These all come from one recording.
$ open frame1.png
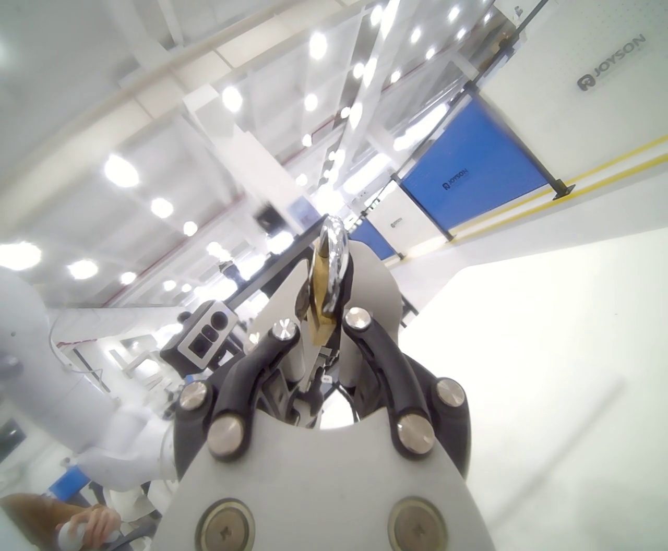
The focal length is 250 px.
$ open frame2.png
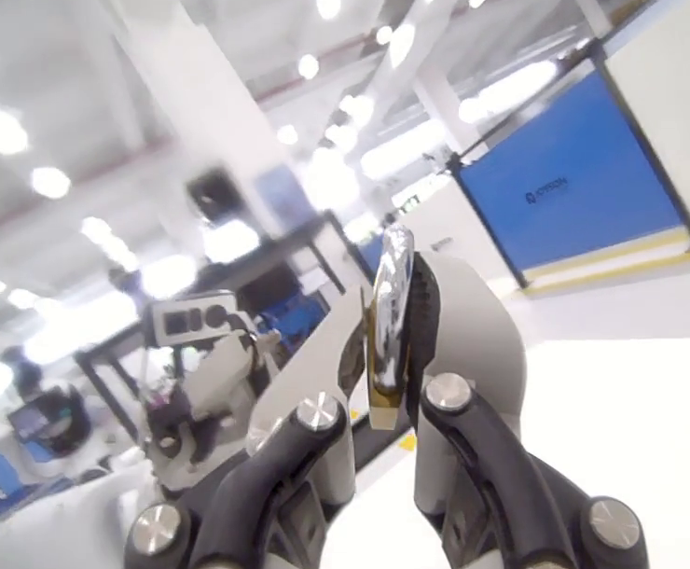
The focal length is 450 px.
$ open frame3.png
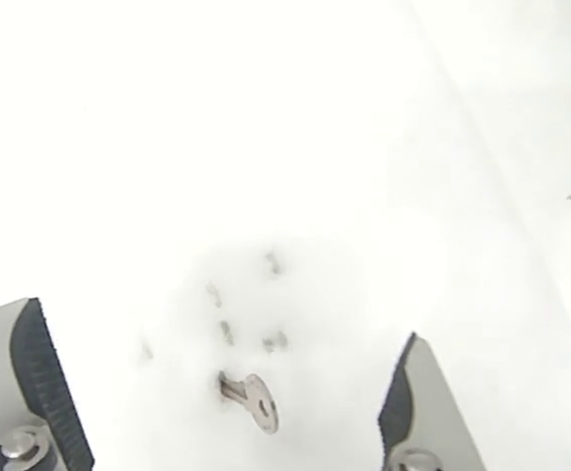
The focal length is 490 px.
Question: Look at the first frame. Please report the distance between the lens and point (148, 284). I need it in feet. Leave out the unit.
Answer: 17.2

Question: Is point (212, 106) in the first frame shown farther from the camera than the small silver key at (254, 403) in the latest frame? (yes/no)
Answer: Yes.

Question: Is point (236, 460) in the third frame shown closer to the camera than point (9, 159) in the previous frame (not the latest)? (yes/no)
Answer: Yes.

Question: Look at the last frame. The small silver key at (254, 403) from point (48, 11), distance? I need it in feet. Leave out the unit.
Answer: 0.6

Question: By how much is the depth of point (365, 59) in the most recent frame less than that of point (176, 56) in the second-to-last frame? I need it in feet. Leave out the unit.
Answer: 9.5

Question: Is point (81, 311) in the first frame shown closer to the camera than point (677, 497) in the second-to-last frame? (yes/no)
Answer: No.

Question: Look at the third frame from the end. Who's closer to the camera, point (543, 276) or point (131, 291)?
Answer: point (543, 276)

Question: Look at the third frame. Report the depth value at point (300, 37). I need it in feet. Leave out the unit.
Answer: 0.6

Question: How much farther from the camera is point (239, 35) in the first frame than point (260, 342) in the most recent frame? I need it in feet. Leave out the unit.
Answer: 8.5

